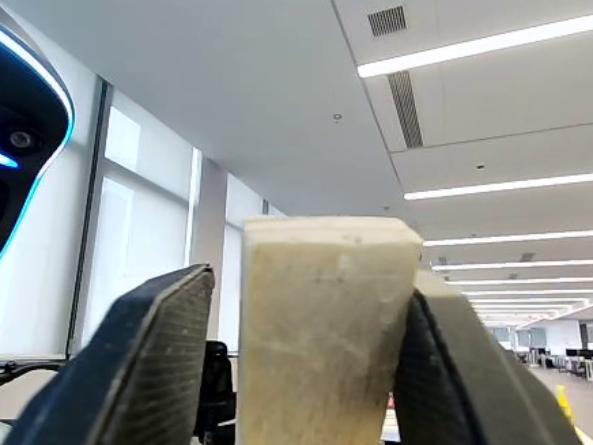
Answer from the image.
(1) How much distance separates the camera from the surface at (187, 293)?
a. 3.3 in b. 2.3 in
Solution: a.
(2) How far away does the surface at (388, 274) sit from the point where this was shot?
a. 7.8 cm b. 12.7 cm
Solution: a.
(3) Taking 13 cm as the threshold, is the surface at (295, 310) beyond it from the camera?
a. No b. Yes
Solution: a.
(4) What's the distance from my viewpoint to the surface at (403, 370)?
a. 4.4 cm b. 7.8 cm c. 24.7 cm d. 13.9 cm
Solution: b.
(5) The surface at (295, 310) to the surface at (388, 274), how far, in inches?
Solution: 0.7 in
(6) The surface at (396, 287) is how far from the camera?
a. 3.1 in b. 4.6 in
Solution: a.
